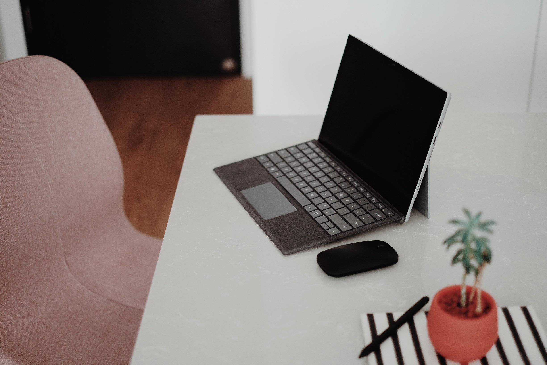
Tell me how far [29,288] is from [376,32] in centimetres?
139

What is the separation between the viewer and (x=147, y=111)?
9.78 ft

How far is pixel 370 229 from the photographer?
779 millimetres

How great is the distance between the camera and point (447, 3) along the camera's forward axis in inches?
64.7

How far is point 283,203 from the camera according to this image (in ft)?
2.76

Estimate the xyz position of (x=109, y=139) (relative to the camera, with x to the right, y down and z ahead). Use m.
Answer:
(-0.35, -0.09, 1.04)

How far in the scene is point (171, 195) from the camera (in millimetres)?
2252

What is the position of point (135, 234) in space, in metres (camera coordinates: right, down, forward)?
(-0.32, 0.12, 1.13)

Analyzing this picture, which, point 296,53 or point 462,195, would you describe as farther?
point 296,53

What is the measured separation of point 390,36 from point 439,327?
4.57 feet

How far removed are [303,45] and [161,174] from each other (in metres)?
1.02

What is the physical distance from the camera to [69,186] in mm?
944

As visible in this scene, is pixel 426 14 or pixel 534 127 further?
pixel 426 14

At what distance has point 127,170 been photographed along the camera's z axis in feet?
7.98

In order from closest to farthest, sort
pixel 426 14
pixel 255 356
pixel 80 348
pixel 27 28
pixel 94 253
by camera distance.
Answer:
pixel 255 356
pixel 80 348
pixel 94 253
pixel 426 14
pixel 27 28

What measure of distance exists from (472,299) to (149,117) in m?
2.63

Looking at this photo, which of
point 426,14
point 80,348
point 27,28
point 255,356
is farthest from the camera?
point 27,28

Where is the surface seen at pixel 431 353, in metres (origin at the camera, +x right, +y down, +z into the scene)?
(0.19, 0.20, 0.57)

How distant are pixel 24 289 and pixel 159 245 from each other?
1.03 ft

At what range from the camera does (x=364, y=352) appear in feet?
1.86

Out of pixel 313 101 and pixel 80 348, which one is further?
pixel 313 101

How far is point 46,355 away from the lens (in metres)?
0.82

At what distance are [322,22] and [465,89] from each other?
1.88 ft
